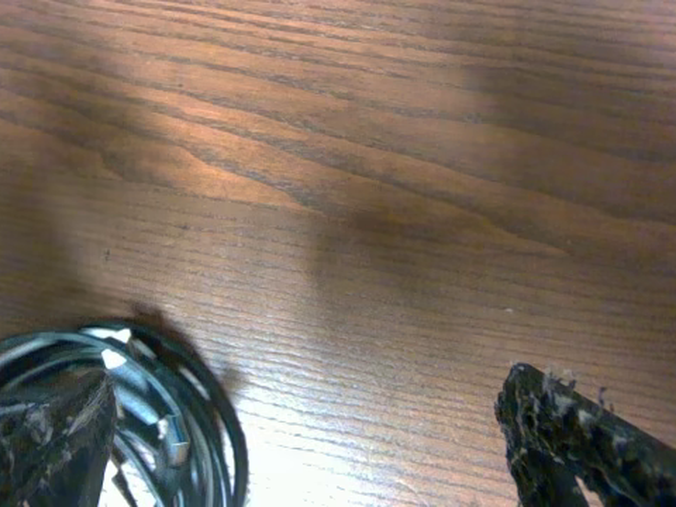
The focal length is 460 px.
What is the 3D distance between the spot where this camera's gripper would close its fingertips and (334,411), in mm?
101

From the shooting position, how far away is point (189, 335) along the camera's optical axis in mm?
196

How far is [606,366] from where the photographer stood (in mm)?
191

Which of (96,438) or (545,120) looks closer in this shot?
(96,438)

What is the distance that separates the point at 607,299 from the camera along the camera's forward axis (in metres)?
0.20

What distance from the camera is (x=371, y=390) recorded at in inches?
7.53

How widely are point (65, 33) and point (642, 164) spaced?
27.7cm

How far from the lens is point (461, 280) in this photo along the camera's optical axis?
0.646ft

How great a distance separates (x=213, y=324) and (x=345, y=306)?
0.06 meters

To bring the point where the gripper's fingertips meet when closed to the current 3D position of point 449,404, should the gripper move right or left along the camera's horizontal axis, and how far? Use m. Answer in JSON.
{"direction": "right", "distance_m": 0.053}

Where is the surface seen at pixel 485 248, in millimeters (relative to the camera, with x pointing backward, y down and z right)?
(-199, -2, 62)

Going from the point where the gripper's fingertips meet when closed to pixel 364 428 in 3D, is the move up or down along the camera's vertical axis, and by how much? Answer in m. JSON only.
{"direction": "down", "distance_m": 0.038}

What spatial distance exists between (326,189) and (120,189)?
97 mm

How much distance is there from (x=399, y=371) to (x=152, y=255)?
0.392 ft

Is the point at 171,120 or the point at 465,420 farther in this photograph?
the point at 171,120

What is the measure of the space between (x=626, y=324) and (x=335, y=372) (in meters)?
0.12

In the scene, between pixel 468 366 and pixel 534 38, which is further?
pixel 534 38

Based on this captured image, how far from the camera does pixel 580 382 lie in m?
0.19

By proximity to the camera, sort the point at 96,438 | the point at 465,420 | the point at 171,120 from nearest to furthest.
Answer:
the point at 96,438
the point at 465,420
the point at 171,120

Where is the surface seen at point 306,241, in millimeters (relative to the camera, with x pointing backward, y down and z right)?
(-201, -5, -14)

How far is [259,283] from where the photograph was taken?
0.20m

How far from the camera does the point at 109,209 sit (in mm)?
205

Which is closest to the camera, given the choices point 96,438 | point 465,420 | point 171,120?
point 96,438

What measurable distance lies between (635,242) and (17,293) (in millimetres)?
273

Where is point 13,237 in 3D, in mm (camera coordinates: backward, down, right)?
(-204, -8, -155)

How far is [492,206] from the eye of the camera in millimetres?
201

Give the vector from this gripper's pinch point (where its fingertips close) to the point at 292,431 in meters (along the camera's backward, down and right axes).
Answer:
(-0.095, 0.040, -0.011)
